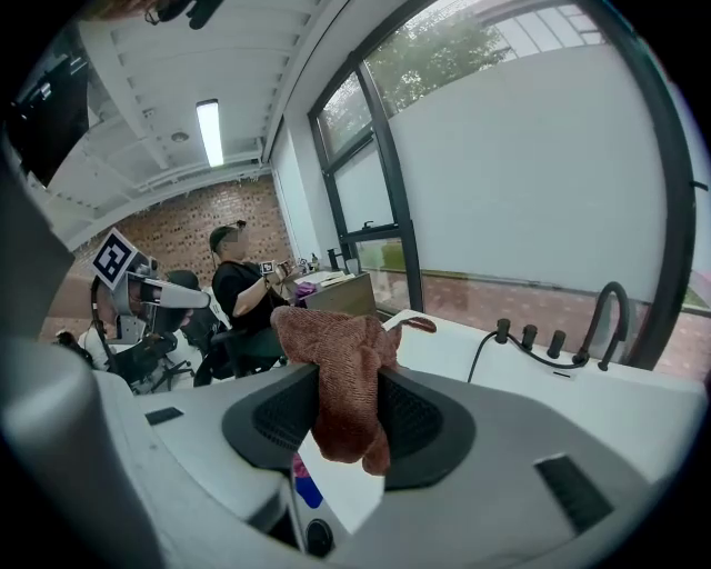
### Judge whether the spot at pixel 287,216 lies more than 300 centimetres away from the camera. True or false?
False.

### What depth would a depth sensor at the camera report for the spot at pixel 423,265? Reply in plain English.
Around 115.3 centimetres.

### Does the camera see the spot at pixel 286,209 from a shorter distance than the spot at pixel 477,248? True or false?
False.

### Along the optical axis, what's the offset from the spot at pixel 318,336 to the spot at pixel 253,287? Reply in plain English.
The spot at pixel 253,287 sits 67.8 centimetres further back.

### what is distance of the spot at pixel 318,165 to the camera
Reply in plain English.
Estimated at 154.1 centimetres.

